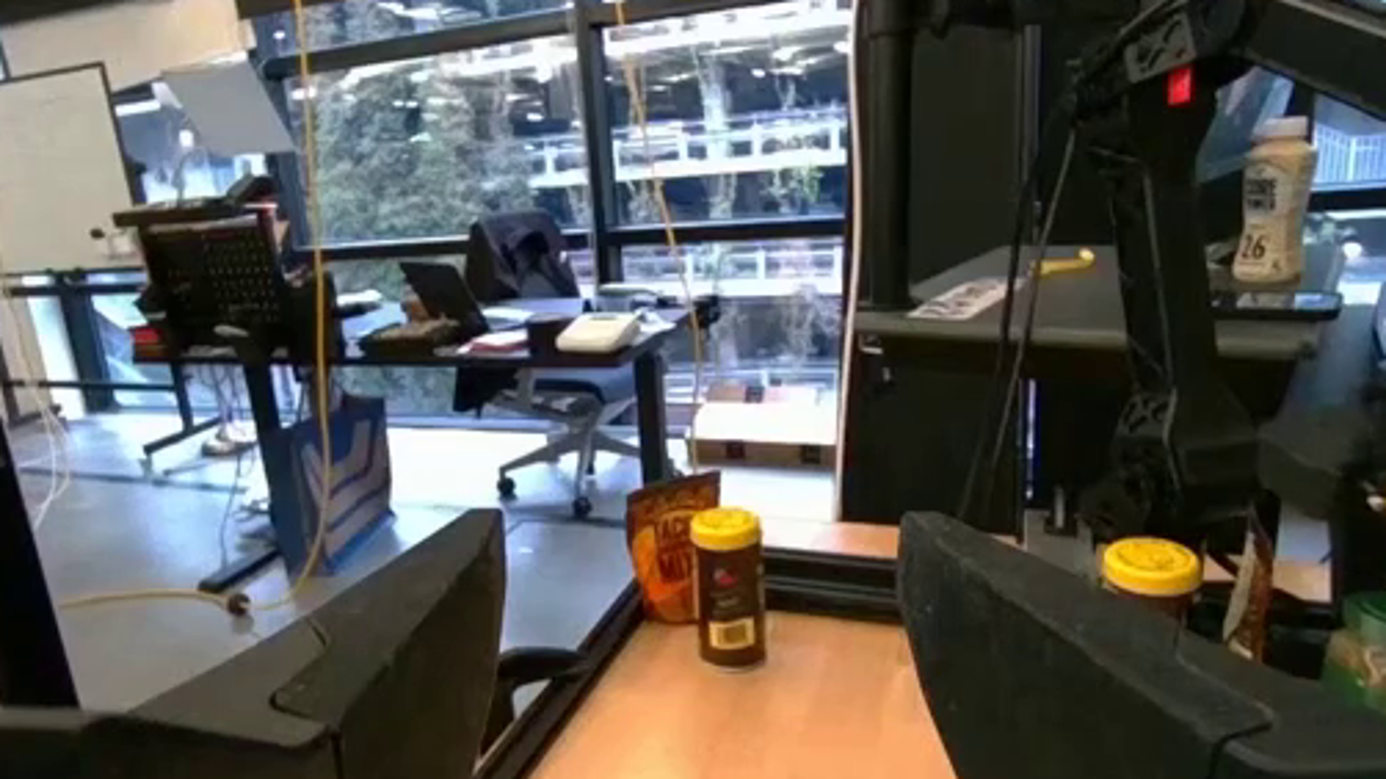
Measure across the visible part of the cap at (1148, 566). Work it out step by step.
Physical size ≈ 5.2 cm
Edge pixels: (1103, 566), (1199, 566)
Size in the image = 1199 - 1103 = 96 px
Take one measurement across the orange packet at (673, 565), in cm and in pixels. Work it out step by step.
Physical size ≈ 11.3 cm
Edge pixels: (673, 482), (673, 622)
Size in the image = 622 - 482 = 140 px
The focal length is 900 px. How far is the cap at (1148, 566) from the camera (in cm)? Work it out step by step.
Depth = focal length × physical size / size in the image = 900 × 5.2 / 96 = 48.8 cm
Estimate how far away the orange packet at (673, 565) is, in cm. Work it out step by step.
Depth = focal length × physical size / size in the image = 900 × 11.3 / 140 = 72.6 cm
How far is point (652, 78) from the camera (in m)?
3.38
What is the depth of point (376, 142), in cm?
368.9
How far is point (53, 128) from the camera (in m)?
3.45
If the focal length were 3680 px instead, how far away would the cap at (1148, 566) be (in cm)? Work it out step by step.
Depth = focal length × physical size / size in the image = 3680 × 5.2 / 96 = 199.3 cm
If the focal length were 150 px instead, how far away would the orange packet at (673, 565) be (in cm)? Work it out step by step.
Depth = focal length × physical size / size in the image = 150 × 11.3 / 140 = 12.1 cm
